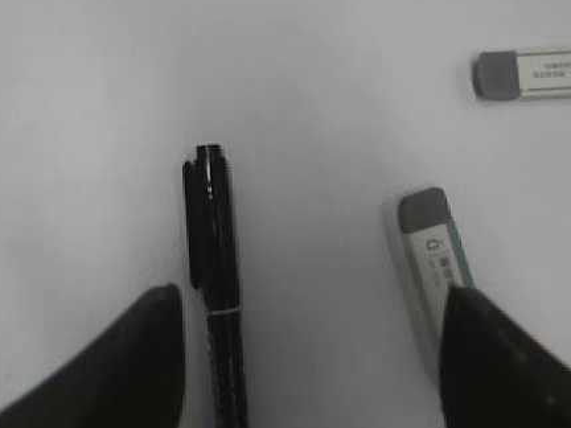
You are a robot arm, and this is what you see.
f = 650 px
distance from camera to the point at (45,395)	8.4 cm
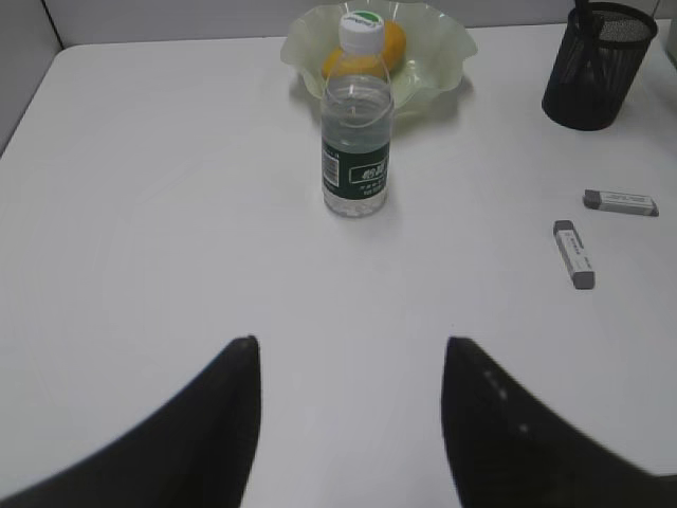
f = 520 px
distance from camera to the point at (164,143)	54.7 cm
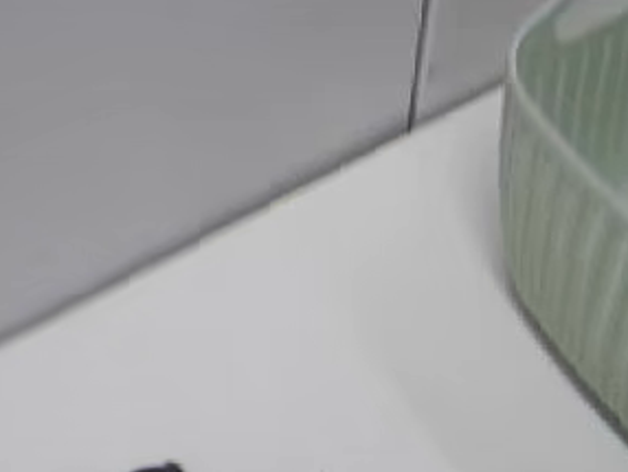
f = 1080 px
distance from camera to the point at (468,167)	41.0 cm
